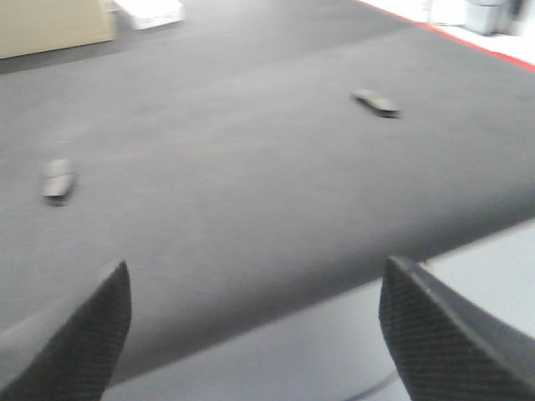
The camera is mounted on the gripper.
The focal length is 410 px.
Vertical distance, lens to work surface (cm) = 36.6
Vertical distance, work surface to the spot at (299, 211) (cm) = 0.0
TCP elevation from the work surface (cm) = 26.9
